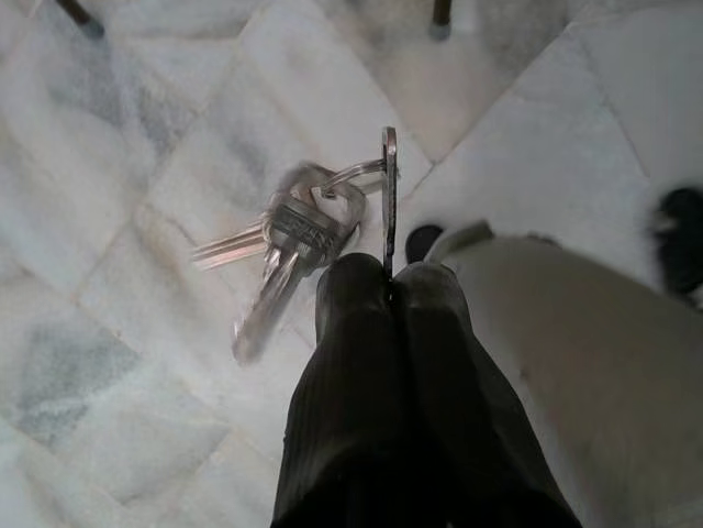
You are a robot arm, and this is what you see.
Input: Find the depth of the pale marble floor @ x=131, y=362.
Output: Approximately 27.6 inches.
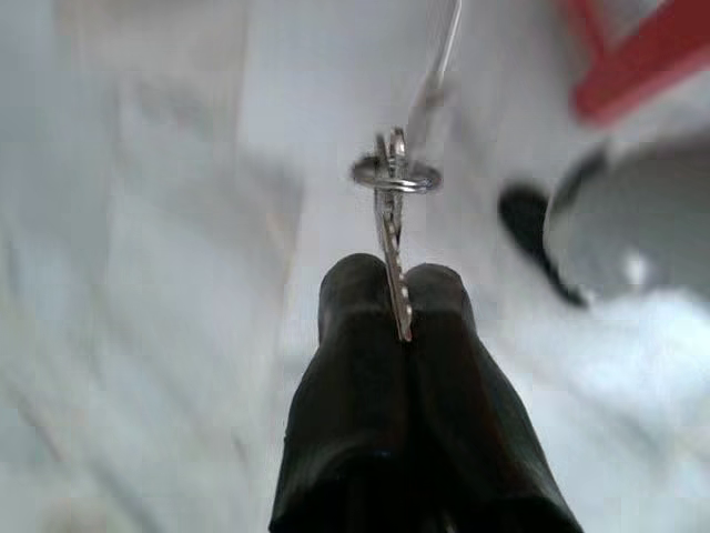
Input: Find the depth of the surface at x=499, y=166.
Output: Approximately 23.4 inches.
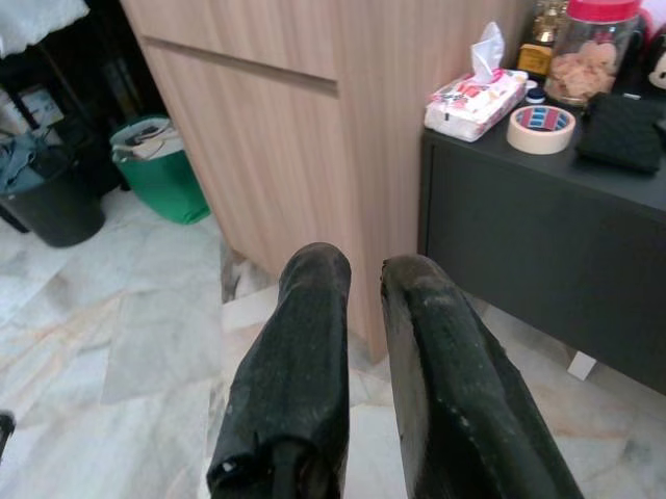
Input: Find the depth of the wooden sideboard @ x=311, y=124.
Output: Approximately 23.3 inches.
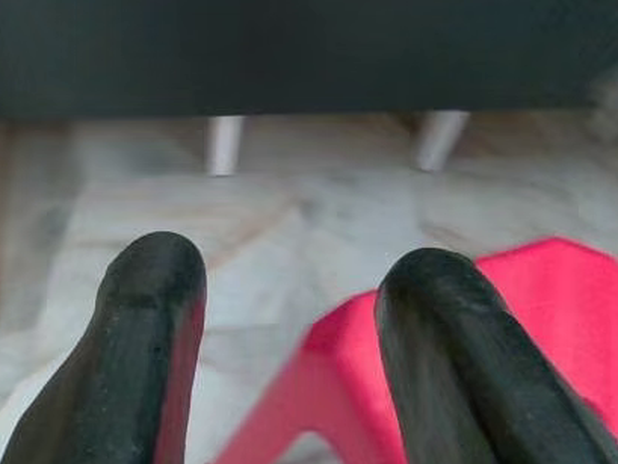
Input: Find the depth of the surface at x=576, y=293.
Output: Approximately 17.7 inches.
